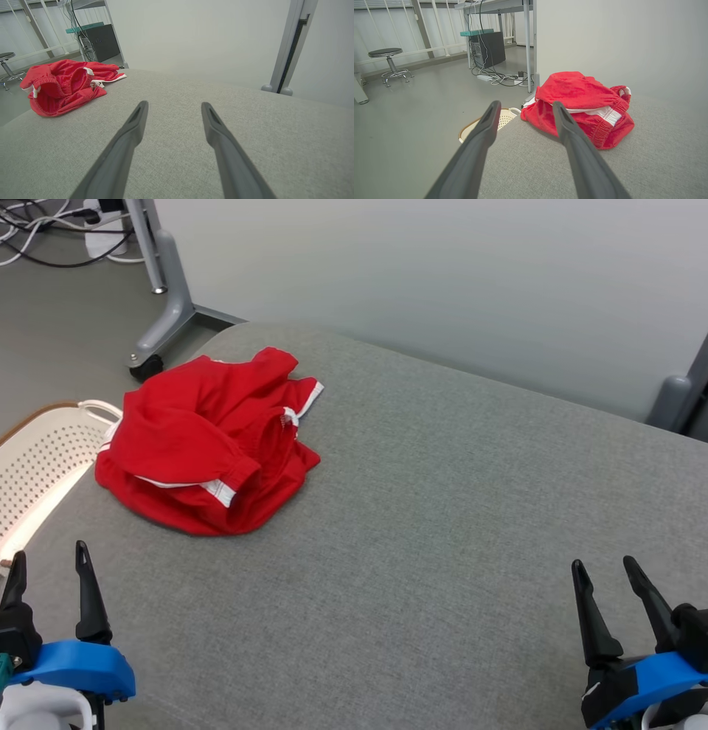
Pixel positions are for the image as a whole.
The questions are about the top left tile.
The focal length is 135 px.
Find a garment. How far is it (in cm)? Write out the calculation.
Position in the image: (64, 83)
Edges: (28, 98), (112, 63)
Size in pixels = sqrt((112 - 28)^2 + (98 - 63)^2) = 91 px
True size: about 24.3 cm
Depth = focal length * true size / size in pixels = 135 * 24.3 / 91 = 36.0 cm
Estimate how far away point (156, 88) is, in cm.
37.1
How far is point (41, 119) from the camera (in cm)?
31.0
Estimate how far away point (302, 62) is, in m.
0.449
